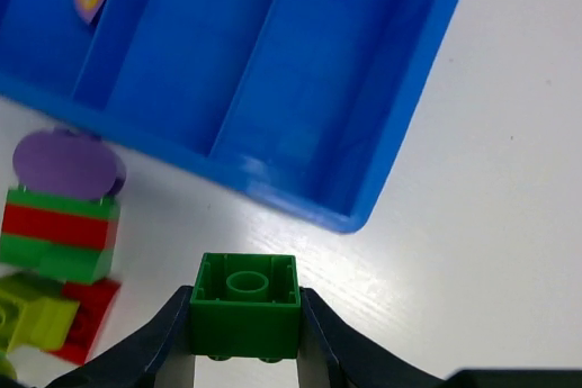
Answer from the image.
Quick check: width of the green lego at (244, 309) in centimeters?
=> Around 3.1 centimeters across.
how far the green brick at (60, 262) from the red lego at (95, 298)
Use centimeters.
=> 3.4 centimeters or so.
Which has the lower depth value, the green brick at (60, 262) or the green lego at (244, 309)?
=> The green lego is closest.
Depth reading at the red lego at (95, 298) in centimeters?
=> The red lego at (95, 298) sits about 28.4 centimeters away.
